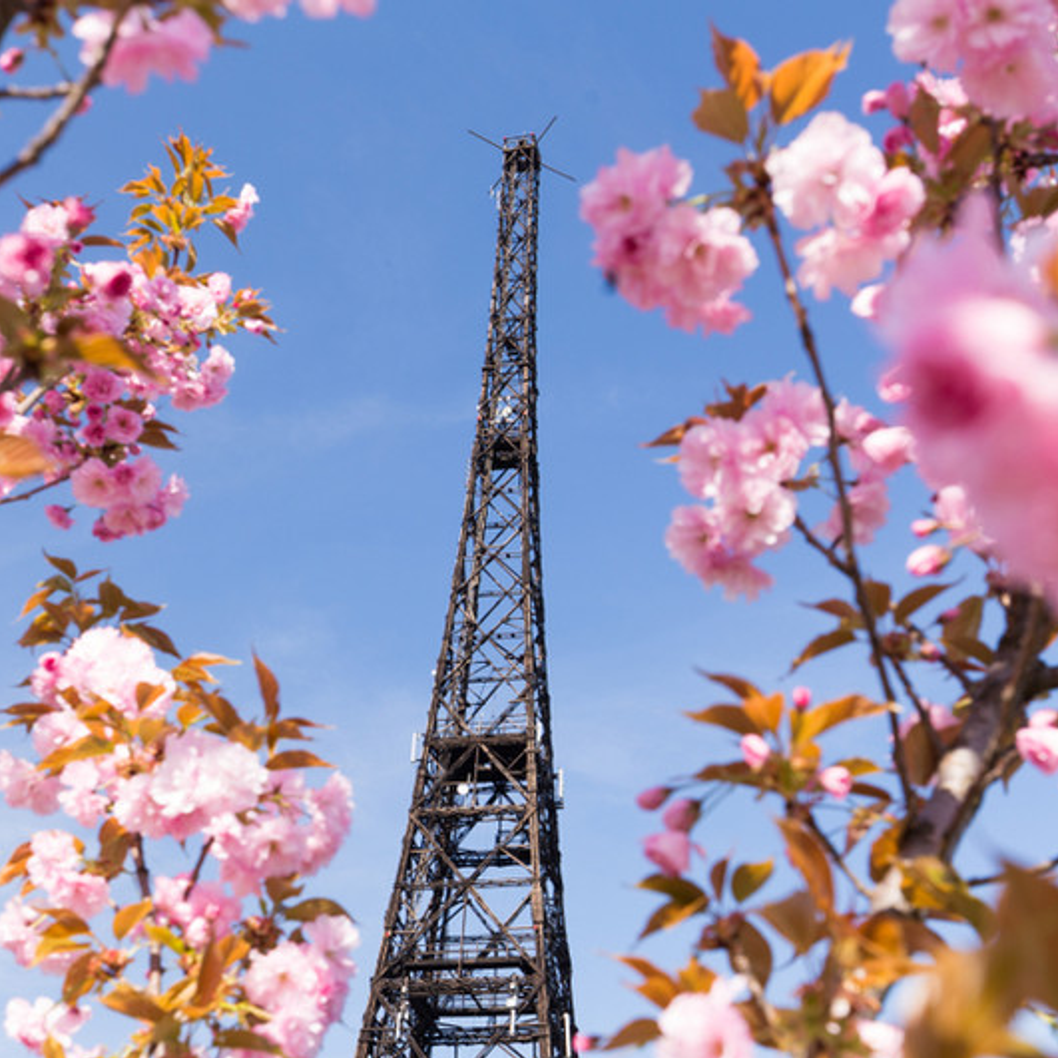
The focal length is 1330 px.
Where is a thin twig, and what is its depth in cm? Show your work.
Location: (839, 491)
Endpoints: (762, 168), (911, 807)
Span in the image = √((911 − 762)² + (807 − 168)²) = 656 px
Real span ≈ 27.8 cm
Depth = focal length × real span ÷ span in the image = 1330 × 27.8 ÷ 656 = 56.4 cm
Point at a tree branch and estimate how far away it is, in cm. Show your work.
Location: (981, 734)
Endpoints: (925, 857), (1043, 600)
Span in the image = √((1043 − 925)² + (857 − 600)²) = 283 px
Real span ≈ 12.5 cm
Depth = focal length × real span ÷ span in the image = 1330 × 12.5 ÷ 283 = 58.7 cm
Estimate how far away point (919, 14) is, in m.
0.636
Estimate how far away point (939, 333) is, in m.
0.283
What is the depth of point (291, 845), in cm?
79.9
